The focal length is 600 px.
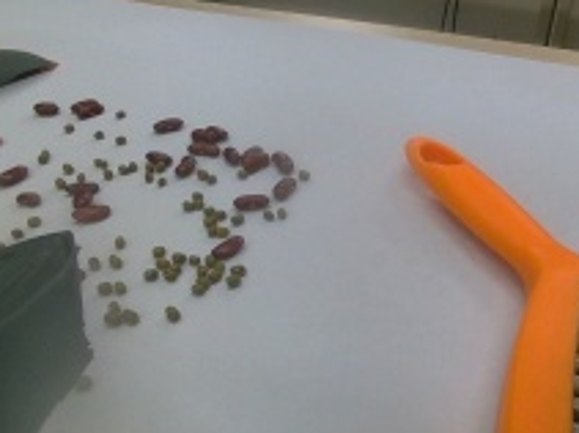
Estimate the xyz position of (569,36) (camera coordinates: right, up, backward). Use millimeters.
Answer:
(652, 419, -1371)

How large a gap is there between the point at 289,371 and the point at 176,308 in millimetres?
48

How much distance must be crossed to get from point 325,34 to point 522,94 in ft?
0.551

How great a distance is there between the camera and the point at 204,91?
0.369 meters

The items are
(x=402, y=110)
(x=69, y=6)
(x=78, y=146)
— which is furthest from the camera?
(x=69, y=6)

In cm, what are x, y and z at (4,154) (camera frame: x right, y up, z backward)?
(-14.4, 3.1, -30.2)

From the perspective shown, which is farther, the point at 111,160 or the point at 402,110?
the point at 402,110

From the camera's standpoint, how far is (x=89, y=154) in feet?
0.986

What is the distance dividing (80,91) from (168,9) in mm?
188

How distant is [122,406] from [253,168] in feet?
0.456

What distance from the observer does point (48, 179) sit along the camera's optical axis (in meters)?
0.282

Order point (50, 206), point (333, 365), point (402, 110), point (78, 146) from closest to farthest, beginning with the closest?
point (333, 365) < point (50, 206) < point (78, 146) < point (402, 110)

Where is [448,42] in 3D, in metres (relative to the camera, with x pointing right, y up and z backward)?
(0.134, 0.147, -0.500)

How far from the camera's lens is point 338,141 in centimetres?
30.8

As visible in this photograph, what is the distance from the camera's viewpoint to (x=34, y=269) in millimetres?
82

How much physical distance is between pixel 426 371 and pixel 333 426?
0.034 meters

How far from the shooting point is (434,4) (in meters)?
1.428

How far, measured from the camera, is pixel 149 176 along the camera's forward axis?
0.277 m

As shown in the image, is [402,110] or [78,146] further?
[402,110]

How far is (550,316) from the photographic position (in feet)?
0.581

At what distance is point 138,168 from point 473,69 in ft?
0.757

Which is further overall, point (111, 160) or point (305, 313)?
point (111, 160)

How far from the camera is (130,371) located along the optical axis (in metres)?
0.180
